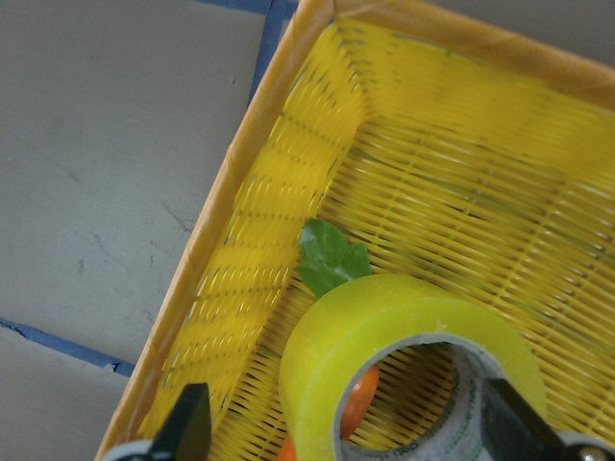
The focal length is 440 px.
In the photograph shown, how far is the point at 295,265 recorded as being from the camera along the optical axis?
247 mm

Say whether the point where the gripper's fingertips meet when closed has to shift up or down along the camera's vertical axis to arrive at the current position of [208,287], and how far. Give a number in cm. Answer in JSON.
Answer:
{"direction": "up", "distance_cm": 3.2}

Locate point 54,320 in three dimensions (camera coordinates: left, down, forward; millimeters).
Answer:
(173, 62, 296)

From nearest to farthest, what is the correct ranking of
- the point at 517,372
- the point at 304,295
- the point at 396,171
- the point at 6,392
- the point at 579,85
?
the point at 579,85, the point at 517,372, the point at 396,171, the point at 304,295, the point at 6,392

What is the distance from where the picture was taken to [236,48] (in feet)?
0.816

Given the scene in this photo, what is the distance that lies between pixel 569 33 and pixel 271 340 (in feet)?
0.728

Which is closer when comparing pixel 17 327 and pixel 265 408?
pixel 265 408

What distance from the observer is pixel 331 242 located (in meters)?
0.237

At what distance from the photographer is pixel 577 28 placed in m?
0.212

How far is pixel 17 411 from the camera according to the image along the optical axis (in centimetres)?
31.2

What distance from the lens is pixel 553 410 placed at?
22.6 cm

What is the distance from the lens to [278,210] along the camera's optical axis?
21.5 cm

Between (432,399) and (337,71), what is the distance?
0.579 ft

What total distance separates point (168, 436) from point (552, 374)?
19.5cm

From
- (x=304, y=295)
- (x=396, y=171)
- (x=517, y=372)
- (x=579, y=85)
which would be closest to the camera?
(x=579, y=85)

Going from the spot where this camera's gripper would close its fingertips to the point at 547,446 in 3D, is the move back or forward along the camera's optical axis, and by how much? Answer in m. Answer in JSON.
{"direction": "back", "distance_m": 0.057}

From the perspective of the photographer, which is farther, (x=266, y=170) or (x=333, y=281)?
(x=333, y=281)

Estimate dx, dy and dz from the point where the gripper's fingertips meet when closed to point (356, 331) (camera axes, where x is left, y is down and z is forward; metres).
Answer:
(-0.006, -0.020, 0.011)

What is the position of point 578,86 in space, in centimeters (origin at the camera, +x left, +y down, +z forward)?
(-9.3, -4.9, 15.4)

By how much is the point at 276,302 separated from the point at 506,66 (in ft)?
0.540

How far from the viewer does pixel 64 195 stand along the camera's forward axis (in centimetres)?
28.2

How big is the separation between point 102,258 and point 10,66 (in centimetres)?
13.5

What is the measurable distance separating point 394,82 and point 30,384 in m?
0.310

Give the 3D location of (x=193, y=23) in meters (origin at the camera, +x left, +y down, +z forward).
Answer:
(0.068, -0.116, 0.252)

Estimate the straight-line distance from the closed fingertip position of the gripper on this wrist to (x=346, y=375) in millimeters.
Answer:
11

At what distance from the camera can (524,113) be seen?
0.596 feet

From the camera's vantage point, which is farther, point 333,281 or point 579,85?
point 333,281
